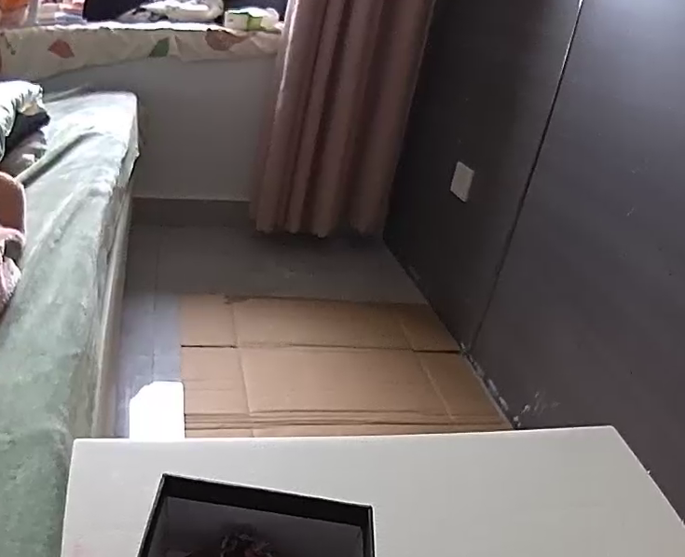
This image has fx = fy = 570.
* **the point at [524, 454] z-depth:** 400 mm.
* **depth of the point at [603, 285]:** 943 mm.
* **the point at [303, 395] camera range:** 1123 mm.
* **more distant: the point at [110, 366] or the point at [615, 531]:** The point at [110, 366].
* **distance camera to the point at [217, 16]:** 1615 mm.
